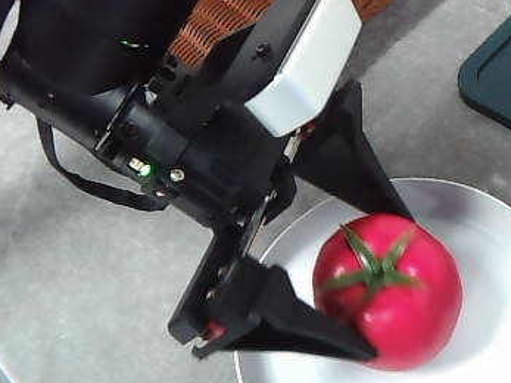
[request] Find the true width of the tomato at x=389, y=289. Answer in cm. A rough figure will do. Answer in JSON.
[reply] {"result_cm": 8}
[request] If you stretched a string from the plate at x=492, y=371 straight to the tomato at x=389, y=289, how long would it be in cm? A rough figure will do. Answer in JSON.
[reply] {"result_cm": 8}
